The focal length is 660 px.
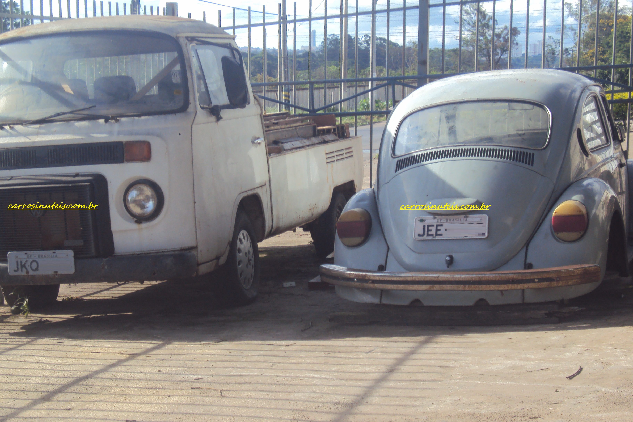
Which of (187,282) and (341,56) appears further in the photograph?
(341,56)

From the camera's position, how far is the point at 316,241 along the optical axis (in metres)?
7.93

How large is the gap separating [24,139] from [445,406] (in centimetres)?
358

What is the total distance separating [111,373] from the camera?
3.73 meters

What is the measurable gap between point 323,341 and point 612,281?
2.82 m

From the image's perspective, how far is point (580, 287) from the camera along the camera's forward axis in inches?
167

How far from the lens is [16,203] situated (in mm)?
4695

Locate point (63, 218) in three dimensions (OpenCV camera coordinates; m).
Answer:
(-1.80, 0.06, 4.68)

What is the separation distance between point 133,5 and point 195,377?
22.9 feet

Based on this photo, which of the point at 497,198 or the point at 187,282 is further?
the point at 187,282

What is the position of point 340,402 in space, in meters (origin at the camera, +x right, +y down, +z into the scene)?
(0.11, 0.91, 3.10)

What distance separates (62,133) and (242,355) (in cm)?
215

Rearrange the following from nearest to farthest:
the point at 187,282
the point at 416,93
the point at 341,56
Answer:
the point at 416,93 < the point at 187,282 < the point at 341,56

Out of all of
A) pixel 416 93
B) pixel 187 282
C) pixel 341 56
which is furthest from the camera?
pixel 341 56

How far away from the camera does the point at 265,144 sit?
240 inches

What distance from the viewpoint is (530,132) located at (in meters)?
4.87

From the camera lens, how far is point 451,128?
5.11 meters

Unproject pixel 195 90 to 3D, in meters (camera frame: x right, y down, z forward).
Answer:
(-0.92, -0.92, 4.98)

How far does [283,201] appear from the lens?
21.2ft

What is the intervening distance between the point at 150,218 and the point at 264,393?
6.22ft

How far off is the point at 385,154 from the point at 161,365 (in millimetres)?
2503

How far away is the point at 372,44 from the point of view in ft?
36.4

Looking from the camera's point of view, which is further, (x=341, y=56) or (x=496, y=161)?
(x=341, y=56)
